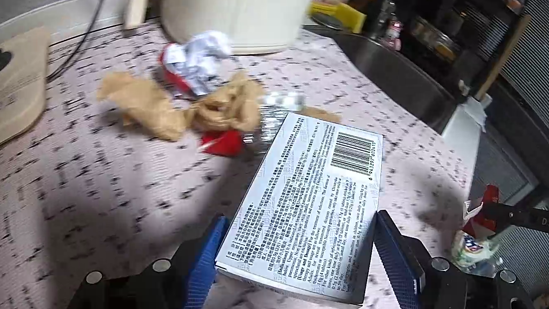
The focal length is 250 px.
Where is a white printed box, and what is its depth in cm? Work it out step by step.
Location: (306, 211)
Endpoints: (248, 189), (372, 225)
Apparent size = √((372 − 248)² + (225 − 189)²) = 129 px
Actual size ≈ 6.1 cm
Distance = focal length × actual size ÷ apparent size = 250 × 6.1 ÷ 129 = 11.8 cm
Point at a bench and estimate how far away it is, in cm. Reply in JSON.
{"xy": [94, 199], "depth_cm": 13.6}
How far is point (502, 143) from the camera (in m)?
0.727
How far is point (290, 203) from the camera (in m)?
0.115
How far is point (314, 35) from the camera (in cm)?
43.8
